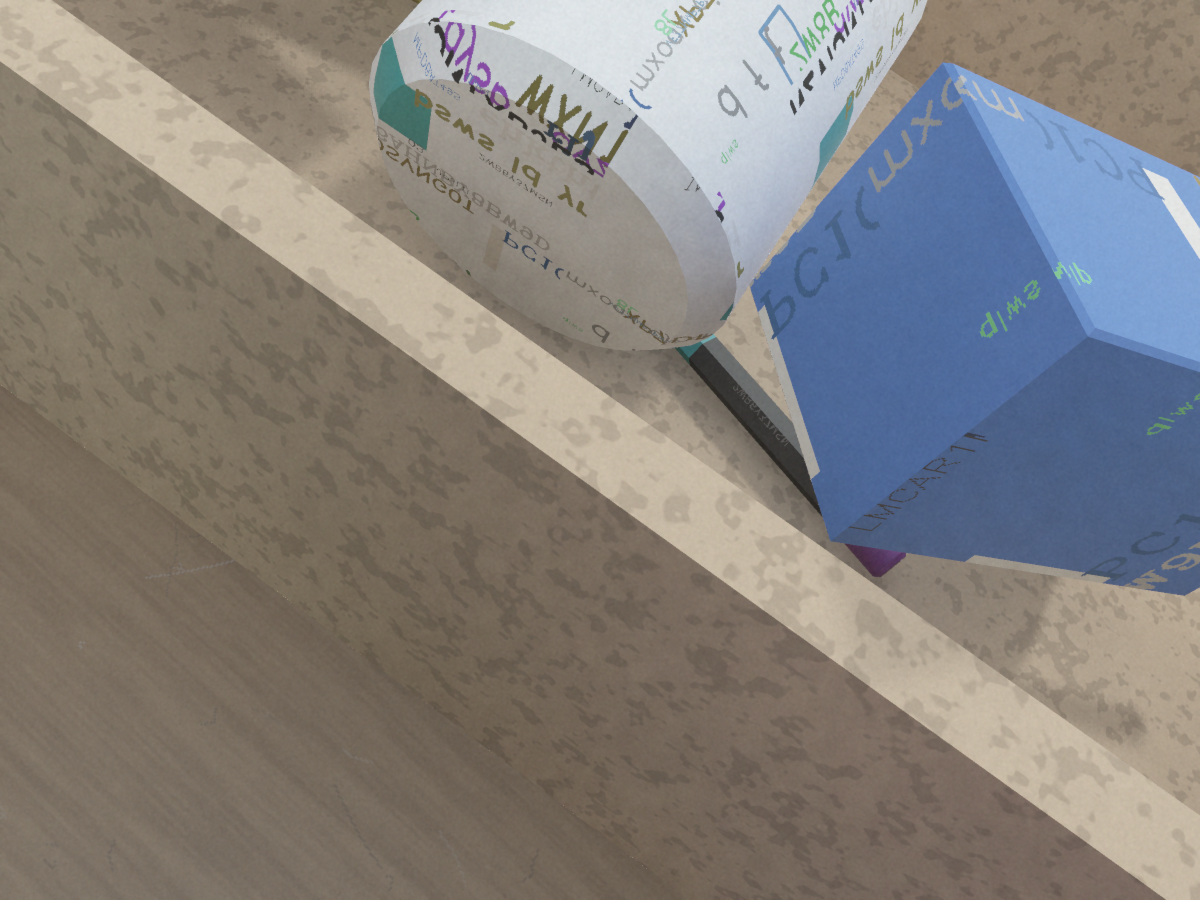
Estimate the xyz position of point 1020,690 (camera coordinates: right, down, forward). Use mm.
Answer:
(48, 27, 125)

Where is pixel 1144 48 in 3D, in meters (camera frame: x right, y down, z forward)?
(0.146, -0.108, 0.294)

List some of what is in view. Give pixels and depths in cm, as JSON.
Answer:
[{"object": "box", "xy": [999, 343], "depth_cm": 13.1}]

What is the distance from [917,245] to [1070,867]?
0.256ft

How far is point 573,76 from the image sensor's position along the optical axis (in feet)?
0.53

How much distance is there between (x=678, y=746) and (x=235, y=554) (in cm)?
8.2

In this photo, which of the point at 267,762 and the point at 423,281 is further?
the point at 267,762

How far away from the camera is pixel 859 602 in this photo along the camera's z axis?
0.407 ft

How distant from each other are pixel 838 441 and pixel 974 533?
2.4cm

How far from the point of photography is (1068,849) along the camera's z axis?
119 millimetres

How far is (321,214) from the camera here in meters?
0.13

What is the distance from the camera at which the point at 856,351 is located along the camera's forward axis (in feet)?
0.50

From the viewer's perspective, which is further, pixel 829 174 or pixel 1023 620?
pixel 829 174

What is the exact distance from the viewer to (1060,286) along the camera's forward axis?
0.409ft

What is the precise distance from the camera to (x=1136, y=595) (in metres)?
0.24

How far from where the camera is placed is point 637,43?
164mm

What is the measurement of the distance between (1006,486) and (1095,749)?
3.7cm

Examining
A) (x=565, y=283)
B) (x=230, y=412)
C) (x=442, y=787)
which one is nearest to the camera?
(x=230, y=412)
